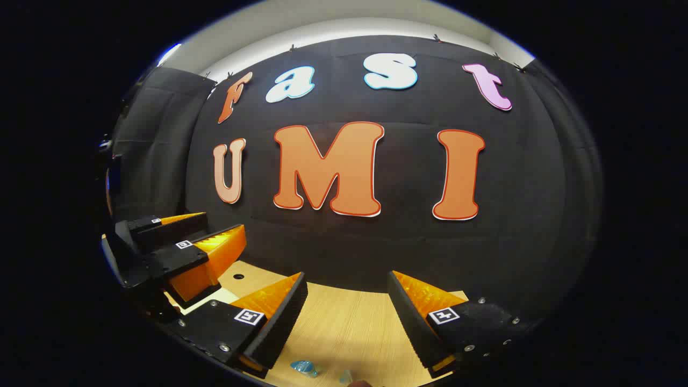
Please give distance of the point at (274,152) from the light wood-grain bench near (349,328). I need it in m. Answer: Approximately 0.690 m
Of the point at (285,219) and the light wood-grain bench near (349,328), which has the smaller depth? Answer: The light wood-grain bench near (349,328)
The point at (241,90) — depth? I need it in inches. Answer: Approximately 23.3 in
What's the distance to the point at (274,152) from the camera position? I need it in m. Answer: Approximately 0.535 m
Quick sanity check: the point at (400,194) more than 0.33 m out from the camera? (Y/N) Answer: Y
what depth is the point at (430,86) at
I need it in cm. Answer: Approximately 39.2 cm
